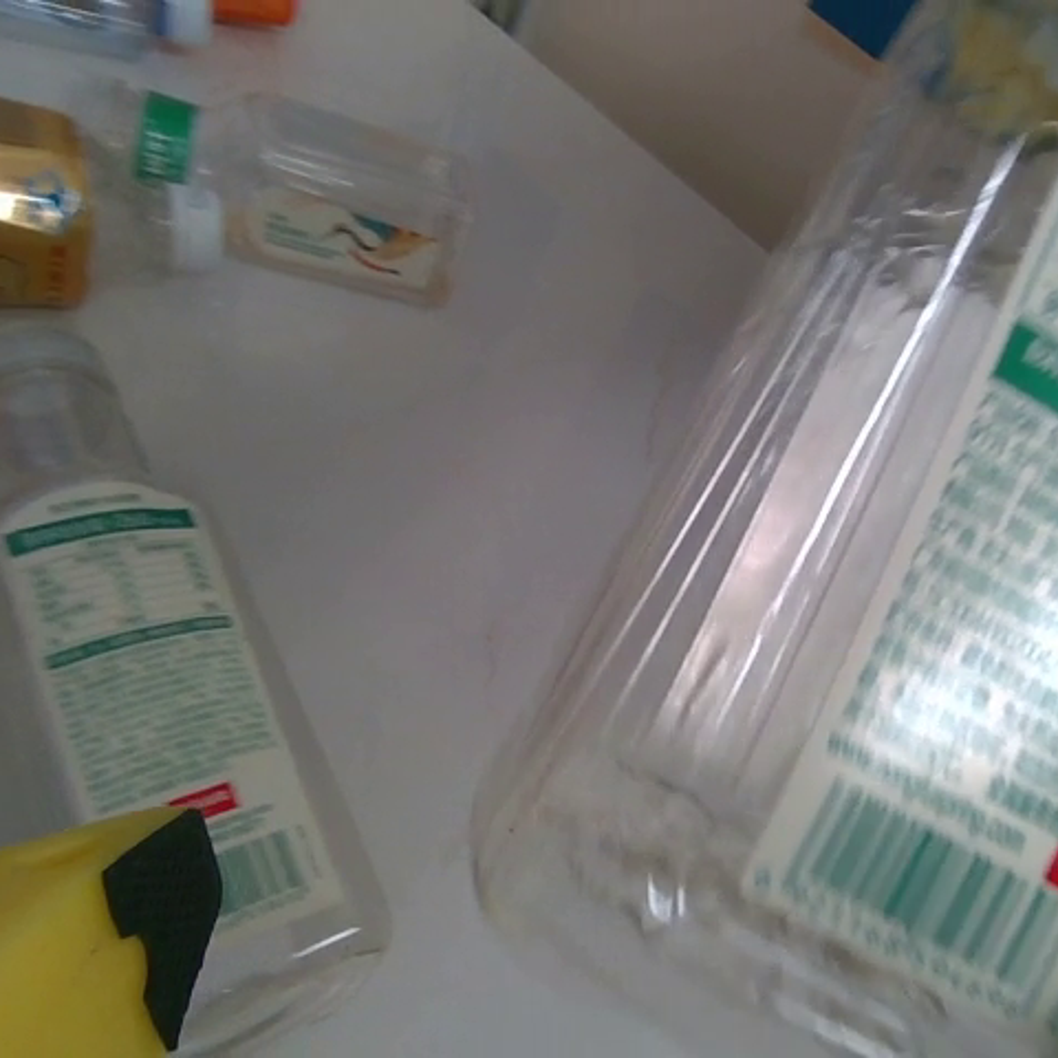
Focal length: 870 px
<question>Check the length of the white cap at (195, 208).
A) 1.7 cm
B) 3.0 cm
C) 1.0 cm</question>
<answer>B</answer>
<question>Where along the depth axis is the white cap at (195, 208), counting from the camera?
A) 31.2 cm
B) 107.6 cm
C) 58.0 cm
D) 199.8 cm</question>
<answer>A</answer>
